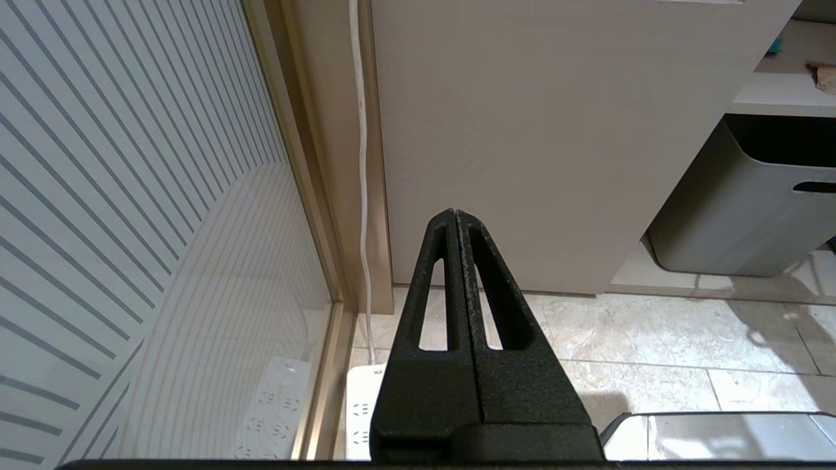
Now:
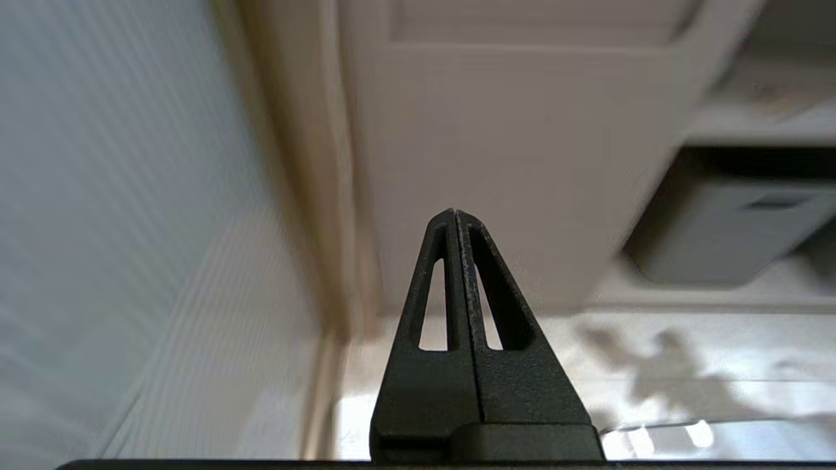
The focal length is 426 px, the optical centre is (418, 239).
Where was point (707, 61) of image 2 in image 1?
[760, 20]
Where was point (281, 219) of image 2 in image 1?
[294, 182]
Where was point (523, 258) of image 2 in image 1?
[543, 235]
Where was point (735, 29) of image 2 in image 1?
out of view
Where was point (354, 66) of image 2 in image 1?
[373, 20]
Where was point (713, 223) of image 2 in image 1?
[749, 205]
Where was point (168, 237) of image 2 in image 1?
[170, 185]
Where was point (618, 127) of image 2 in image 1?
[654, 95]
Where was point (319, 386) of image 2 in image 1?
[330, 356]
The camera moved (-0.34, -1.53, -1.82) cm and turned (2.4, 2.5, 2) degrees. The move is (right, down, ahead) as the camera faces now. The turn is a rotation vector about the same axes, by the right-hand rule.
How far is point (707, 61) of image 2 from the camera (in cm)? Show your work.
Same point in image 1: (760, 20)
Lens distortion: small
Corrected for the turn = (760, 20) rotated by (-2.4, -2.5, -2) degrees = (717, 38)
Shift in y = 38 - 61 = -23 px
Pixels from centre = 38 - 239 = -201 px
Depth = (focal length · move down - pixels from centre · move ahead) / shift = (426 · (-1.53) - (-201) · (-1.82)) / (-23) = (-651.78 - 365.82) / (-23) = -1017.6 / (-23) = 44.2 cm
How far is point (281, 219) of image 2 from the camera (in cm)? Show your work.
Same point in image 1: (294, 182)
Lens distortion: small
Corrected for the turn = (294, 182) rotated by (-2.4, -2.5, -2) degrees = (273, 204)
Shift in y = 204 - 219 = -15 px
Pixels from centre = 204 - 239 = -35 px
Depth = (focal length · move down - pixels from centre · move ahead) / shift = (426 · (-1.53) - (-35) · (-1.82)) / (-15) = (-651.78 - 63.7) / (-15) = -715.48 / (-15) = 47.7 cm
